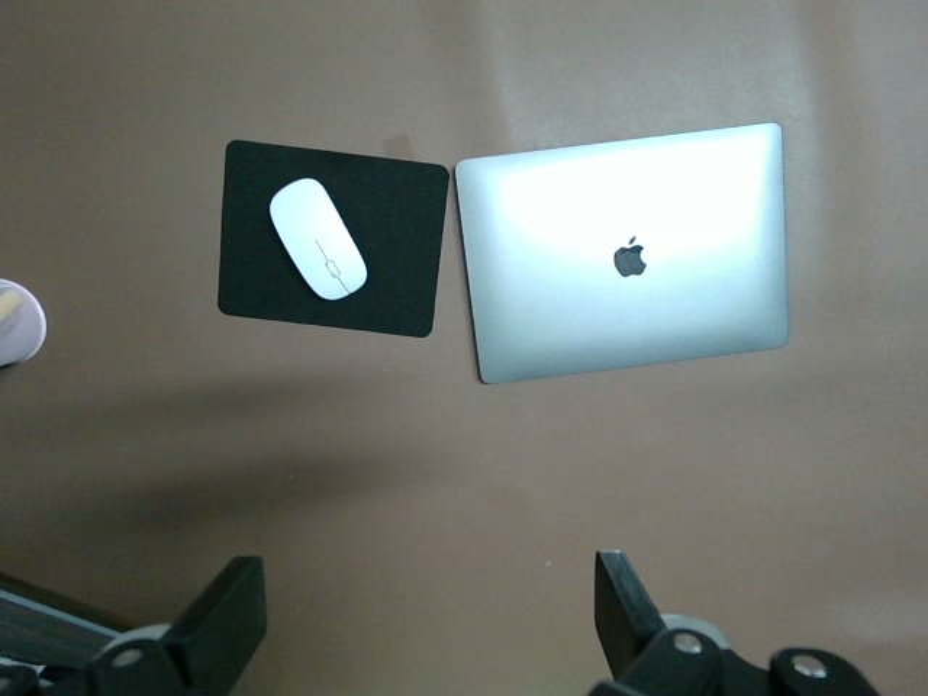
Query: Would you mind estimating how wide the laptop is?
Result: 0.210m
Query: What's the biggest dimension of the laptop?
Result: 0.302m
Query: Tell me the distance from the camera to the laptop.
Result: 0.530m
